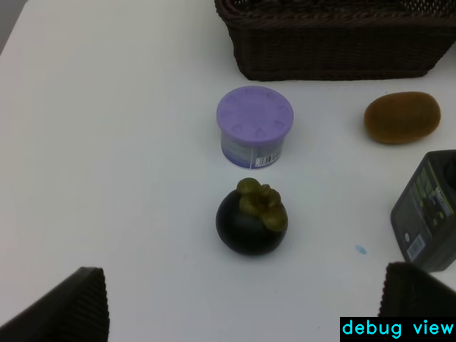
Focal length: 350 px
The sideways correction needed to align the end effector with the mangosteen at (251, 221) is 2.0 cm to the right.
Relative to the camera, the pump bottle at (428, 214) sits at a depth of 29.2 cm.
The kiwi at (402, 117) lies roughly 38.4 cm from the fingertips.
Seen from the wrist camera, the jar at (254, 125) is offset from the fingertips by 2.8 cm to the right.
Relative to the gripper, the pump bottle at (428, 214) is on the right.
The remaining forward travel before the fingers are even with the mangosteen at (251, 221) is 20.5 cm.
